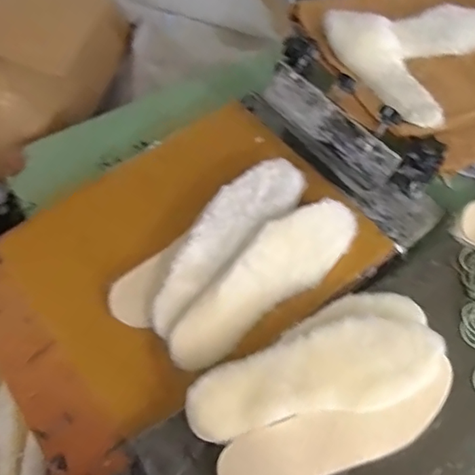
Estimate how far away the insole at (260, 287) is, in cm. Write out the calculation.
Edge pixels: (338, 202), (185, 370)
Actual size ≈ 28.0 cm
Apparent size = sqrt((338 - 185)^2 + (370 - 202)^2) = 227 px
Focal length ≈ 520 px
Depth = focal length * actual size / apparent size = 520 * 28.0 / 227 = 64.1 cm
